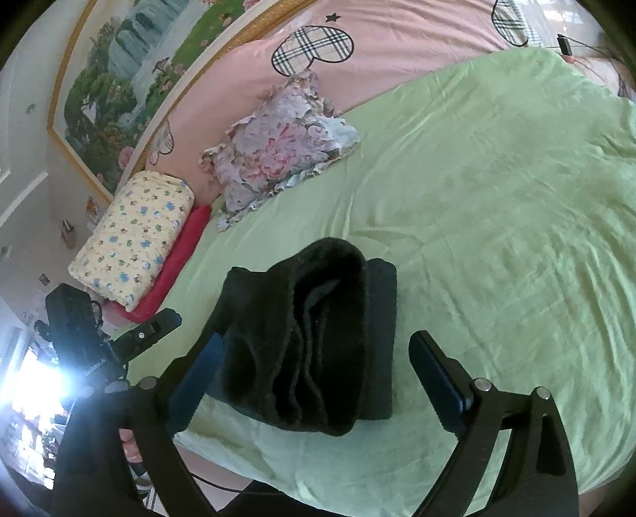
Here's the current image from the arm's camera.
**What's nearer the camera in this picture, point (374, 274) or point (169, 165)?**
Point (374, 274)

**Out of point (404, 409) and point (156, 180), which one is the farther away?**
Point (156, 180)

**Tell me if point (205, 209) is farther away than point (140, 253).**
Yes

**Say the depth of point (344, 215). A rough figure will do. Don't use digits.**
Fourteen inches

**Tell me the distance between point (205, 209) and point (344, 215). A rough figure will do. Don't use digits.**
Twenty-five inches

